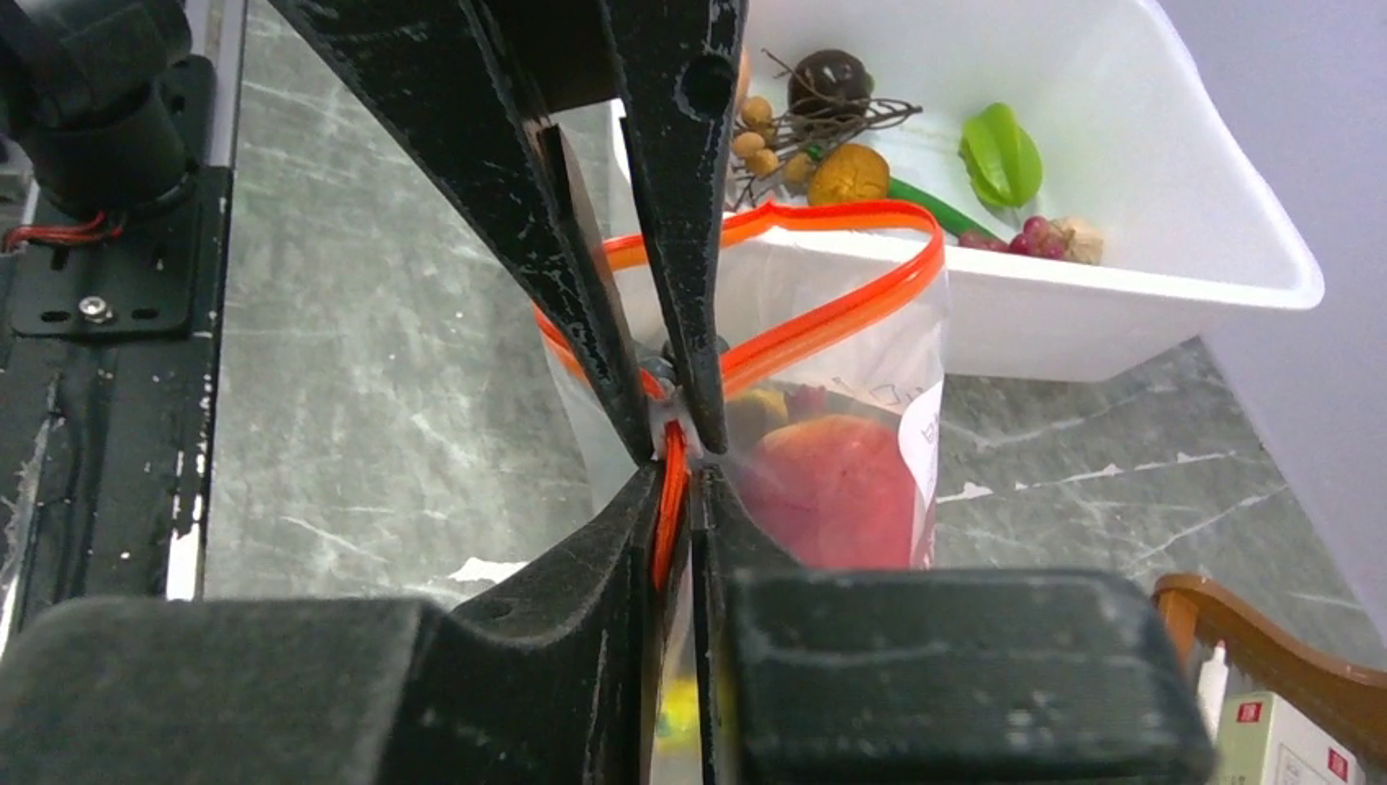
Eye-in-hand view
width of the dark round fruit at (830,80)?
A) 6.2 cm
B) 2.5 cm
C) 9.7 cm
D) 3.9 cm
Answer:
A) 6.2 cm
